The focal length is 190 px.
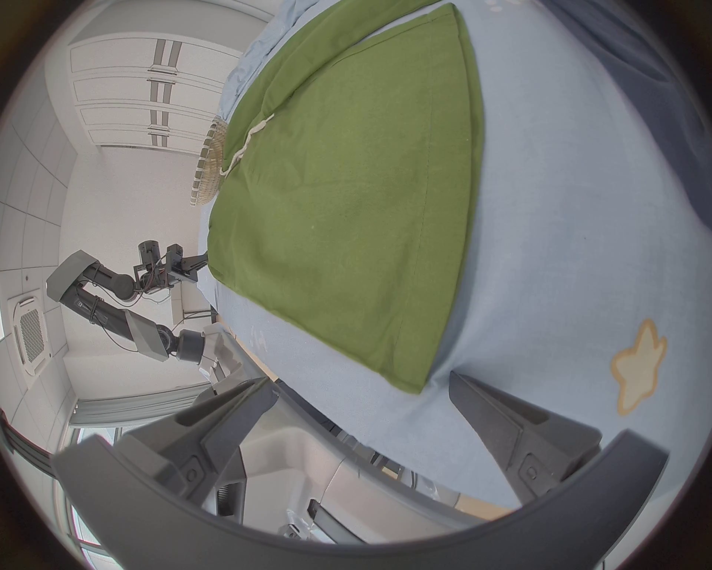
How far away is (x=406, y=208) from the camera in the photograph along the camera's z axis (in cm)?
9.1

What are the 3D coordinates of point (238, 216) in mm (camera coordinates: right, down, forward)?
(-164, -97, 236)

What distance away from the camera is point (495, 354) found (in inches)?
2.75

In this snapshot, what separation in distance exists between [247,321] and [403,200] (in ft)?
0.904

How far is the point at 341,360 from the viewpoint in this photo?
13.5 centimetres

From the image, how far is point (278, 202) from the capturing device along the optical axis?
0.551 feet

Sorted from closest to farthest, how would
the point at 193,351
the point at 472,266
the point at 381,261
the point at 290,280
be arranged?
the point at 472,266 < the point at 381,261 < the point at 290,280 < the point at 193,351

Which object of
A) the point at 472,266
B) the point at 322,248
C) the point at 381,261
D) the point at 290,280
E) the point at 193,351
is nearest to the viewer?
the point at 472,266

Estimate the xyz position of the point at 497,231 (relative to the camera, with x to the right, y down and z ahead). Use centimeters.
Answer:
(6.1, -2.3, 6.9)

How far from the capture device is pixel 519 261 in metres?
0.063

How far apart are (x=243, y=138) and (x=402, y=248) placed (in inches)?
14.48

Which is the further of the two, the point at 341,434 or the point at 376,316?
the point at 341,434

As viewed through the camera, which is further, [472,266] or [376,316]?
[376,316]

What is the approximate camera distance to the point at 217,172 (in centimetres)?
37.9

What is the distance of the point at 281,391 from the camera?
0.227 m

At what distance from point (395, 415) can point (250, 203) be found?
0.868 ft

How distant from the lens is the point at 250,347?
10.53 inches

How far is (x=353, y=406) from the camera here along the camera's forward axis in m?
0.128

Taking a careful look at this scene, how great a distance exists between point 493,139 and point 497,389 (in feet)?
0.364

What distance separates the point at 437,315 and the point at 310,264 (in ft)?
0.317

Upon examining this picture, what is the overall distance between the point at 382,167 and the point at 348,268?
62 mm

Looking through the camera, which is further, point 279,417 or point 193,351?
point 193,351

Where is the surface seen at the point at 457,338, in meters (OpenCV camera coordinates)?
(0.048, 0.025, 0.082)
